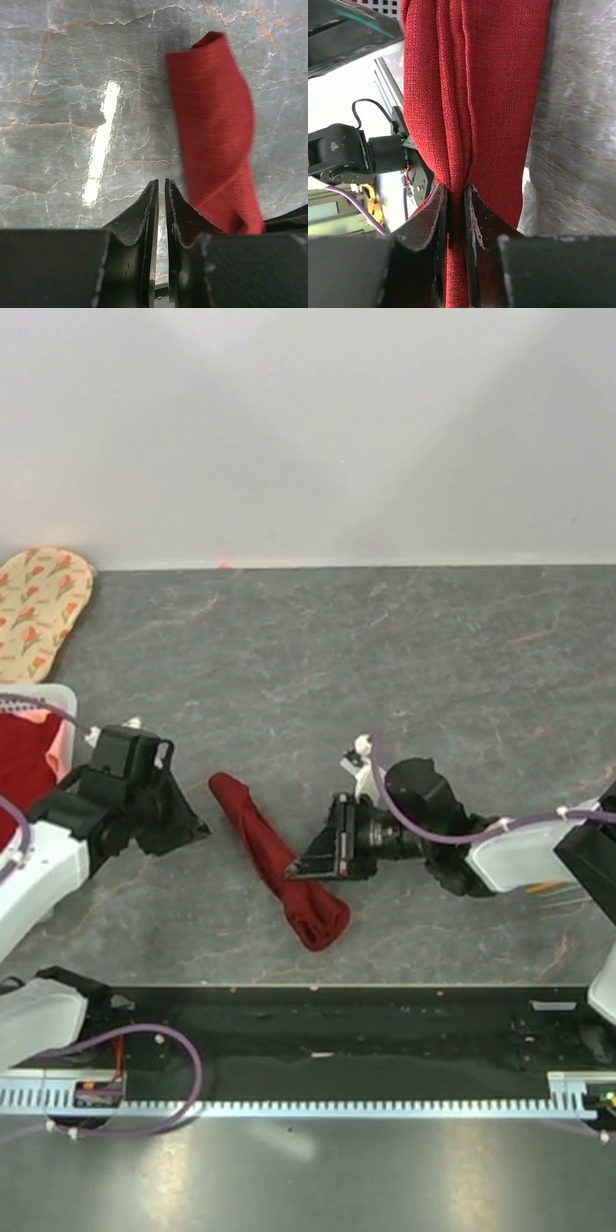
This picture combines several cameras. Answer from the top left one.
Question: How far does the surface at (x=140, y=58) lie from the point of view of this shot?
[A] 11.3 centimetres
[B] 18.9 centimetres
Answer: B

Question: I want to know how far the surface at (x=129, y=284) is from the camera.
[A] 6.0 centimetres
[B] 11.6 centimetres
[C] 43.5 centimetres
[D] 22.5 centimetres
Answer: A

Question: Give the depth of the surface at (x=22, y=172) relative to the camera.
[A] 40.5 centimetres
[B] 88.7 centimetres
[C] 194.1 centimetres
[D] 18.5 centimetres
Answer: D

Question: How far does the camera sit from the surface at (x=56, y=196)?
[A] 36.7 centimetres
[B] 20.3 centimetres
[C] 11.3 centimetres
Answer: B

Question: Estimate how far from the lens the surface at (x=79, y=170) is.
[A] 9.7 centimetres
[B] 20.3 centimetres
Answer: B

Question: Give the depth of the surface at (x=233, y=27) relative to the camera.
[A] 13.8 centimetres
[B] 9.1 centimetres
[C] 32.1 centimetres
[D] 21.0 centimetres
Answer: D

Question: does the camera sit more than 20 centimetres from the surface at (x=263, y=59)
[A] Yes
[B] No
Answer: A

